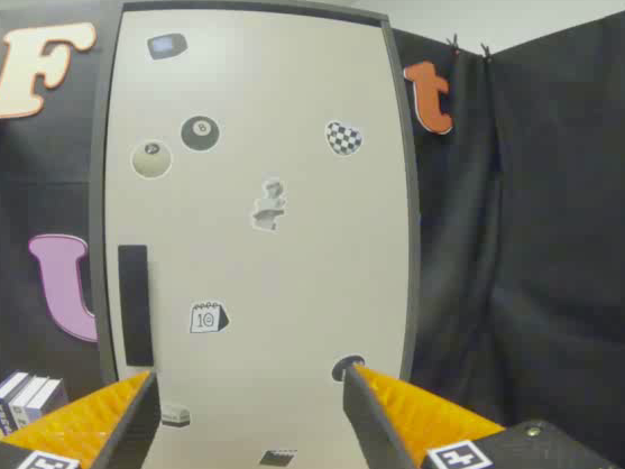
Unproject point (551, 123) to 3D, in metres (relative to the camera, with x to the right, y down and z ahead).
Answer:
(0.792, -0.394, 0.959)

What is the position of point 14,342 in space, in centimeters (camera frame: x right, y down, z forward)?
(-68.3, 30.2, 61.7)

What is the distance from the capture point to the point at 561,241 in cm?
94.1

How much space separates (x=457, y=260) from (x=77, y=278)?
39.69 inches

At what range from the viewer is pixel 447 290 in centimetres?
103.4

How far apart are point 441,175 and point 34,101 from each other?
113.2 centimetres

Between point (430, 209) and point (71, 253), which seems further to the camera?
point (430, 209)

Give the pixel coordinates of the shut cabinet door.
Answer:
(300, 283)

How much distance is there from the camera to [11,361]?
0.607 meters

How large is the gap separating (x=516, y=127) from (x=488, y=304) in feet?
2.228

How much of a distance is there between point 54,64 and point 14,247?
528 mm

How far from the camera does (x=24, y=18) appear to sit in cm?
58.1

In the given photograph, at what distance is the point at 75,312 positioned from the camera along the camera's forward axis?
2.280 feet

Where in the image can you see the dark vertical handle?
(134, 305)

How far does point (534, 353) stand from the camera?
3.167 ft

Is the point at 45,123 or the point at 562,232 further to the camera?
the point at 562,232

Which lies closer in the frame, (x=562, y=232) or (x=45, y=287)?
(x=45, y=287)

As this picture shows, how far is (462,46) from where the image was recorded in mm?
1325

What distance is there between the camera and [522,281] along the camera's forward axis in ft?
3.437
